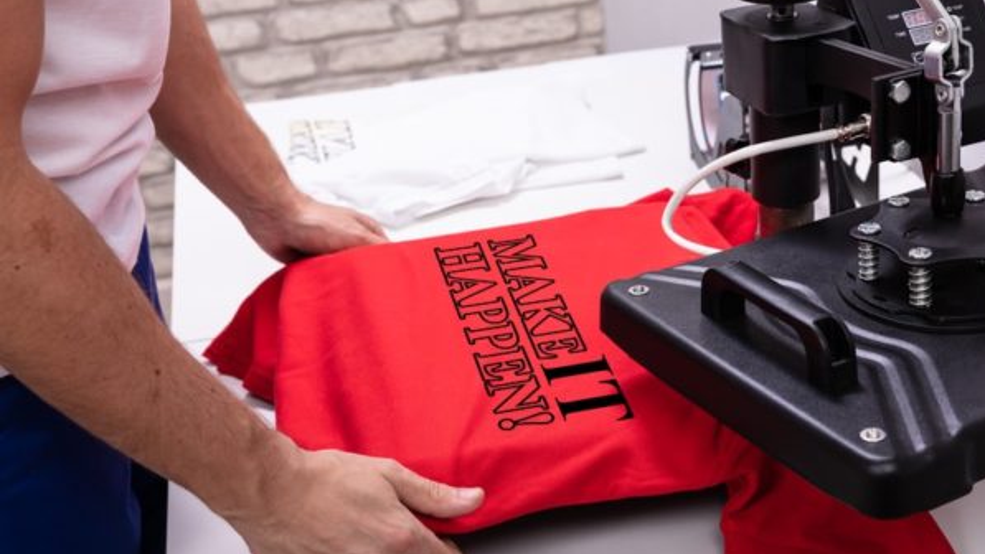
### Under 3 m from the camera, the red t-shirt at (537, 396)?
Options: Yes | No
Yes

### Say whether the press handle grip at (789, 312) is located less than 2 m from the camera that shot this.
Options: Yes | No
Yes

### Estimate the camera's range to the folded white fabric at (452, 152).
Options: 0.97 m | 2.07 m
2.07 m

### 3 m: is the spot at (946, 112) farther than that from the camera?
Options: No | Yes
No

